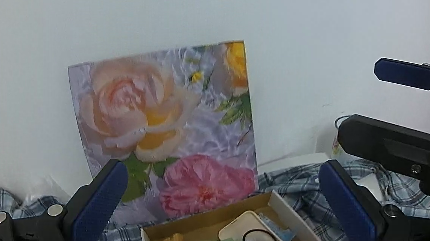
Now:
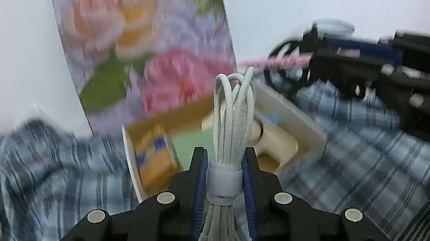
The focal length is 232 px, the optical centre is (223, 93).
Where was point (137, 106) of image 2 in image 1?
[155, 204]
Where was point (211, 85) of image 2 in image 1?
[230, 190]
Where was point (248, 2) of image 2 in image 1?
[274, 100]
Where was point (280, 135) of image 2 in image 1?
out of view
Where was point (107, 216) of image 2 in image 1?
on the gripper
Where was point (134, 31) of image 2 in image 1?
[157, 134]
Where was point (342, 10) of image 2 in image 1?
[364, 98]
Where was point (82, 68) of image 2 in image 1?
[100, 162]
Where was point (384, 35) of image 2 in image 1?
[401, 113]
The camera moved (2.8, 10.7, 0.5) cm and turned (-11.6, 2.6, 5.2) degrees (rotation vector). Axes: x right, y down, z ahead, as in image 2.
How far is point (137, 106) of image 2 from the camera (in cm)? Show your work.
Same point in image 1: (155, 204)
Lens distortion: too large to triangulate
Depth by eye ≈ 38.4 cm
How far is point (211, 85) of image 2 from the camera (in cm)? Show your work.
Same point in image 1: (230, 190)
Lens distortion: too large to triangulate
Depth by eye ≈ 42.2 cm
